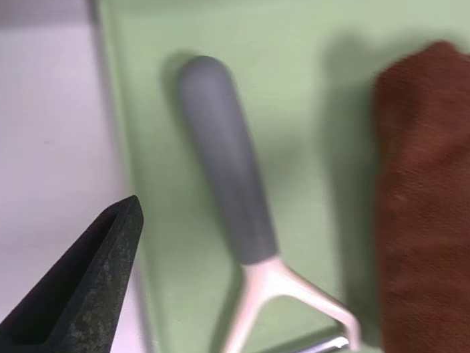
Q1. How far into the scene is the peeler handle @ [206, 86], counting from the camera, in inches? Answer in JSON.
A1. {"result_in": 6.5}

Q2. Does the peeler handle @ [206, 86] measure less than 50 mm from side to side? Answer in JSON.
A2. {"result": true}

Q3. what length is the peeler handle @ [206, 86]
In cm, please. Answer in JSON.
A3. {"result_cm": 8.4}

